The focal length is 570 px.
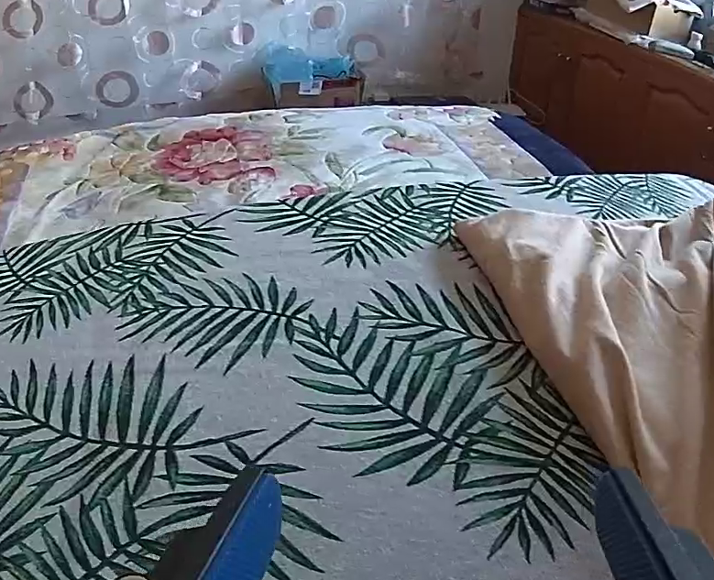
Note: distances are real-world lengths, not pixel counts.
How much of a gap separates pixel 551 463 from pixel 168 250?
0.26 meters

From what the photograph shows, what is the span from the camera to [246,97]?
1907 millimetres

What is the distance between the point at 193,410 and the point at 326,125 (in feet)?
3.70

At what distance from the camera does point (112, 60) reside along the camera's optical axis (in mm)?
1682

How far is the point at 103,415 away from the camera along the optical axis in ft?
0.79

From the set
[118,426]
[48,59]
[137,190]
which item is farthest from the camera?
[48,59]

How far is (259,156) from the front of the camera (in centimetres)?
112.0

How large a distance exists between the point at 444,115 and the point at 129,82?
3.574 feet

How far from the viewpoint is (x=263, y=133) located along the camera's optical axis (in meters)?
1.23

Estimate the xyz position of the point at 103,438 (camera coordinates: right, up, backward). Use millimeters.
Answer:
(-115, -63, -230)

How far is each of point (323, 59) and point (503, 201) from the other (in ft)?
5.51

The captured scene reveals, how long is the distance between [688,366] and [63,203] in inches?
39.73

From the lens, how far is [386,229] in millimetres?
375

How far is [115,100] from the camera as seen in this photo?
5.782 feet

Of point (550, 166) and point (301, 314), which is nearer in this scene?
point (301, 314)

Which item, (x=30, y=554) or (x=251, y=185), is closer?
(x=30, y=554)

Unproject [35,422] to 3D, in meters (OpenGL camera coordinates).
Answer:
(-0.154, -0.058, -0.231)

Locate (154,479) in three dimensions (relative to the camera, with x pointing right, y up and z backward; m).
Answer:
(-0.086, -0.076, -0.216)

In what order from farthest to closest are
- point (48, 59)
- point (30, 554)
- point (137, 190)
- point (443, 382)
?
point (48, 59) > point (137, 190) > point (443, 382) > point (30, 554)

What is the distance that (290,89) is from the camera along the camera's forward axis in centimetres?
176.8

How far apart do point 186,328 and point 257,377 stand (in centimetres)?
5.5

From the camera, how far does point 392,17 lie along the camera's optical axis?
188.4 centimetres

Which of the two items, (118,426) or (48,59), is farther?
(48,59)
